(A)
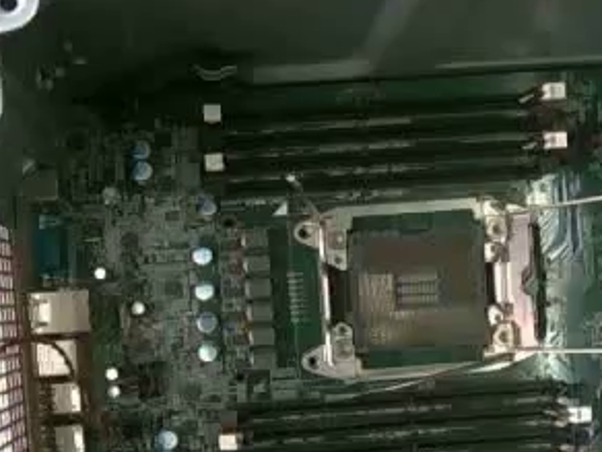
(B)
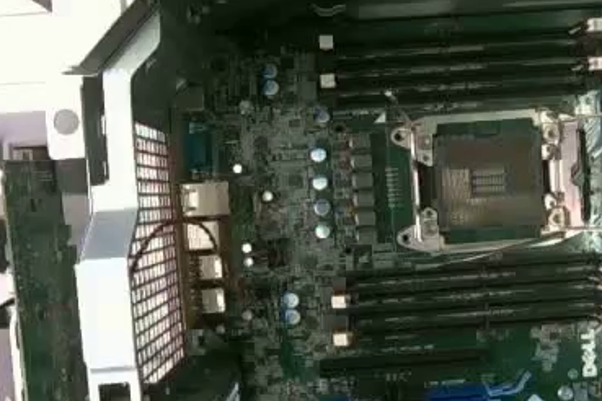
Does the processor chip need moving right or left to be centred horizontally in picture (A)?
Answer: left
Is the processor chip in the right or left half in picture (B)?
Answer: right
